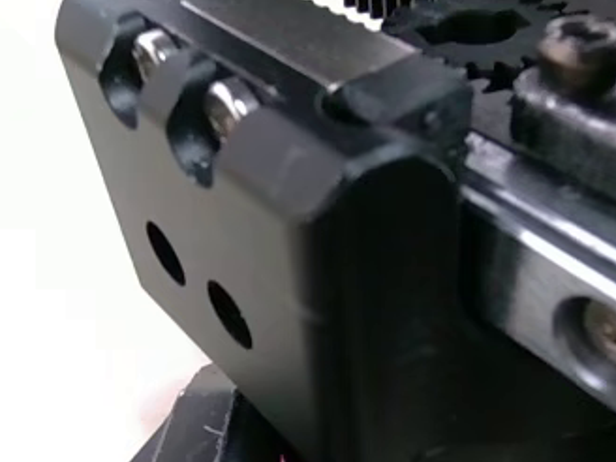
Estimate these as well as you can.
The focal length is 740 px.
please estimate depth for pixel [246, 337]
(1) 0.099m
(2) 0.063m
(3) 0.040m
(2) 0.063m
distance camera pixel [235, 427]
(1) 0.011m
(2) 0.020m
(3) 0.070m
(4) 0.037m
(3) 0.070m
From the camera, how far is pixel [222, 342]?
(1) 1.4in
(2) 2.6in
(2) 2.6in
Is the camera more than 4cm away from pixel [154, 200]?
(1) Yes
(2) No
(1) Yes
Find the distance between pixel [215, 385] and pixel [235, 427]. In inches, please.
0.3in
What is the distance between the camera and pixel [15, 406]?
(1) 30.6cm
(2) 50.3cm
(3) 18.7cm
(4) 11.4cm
(4) 11.4cm
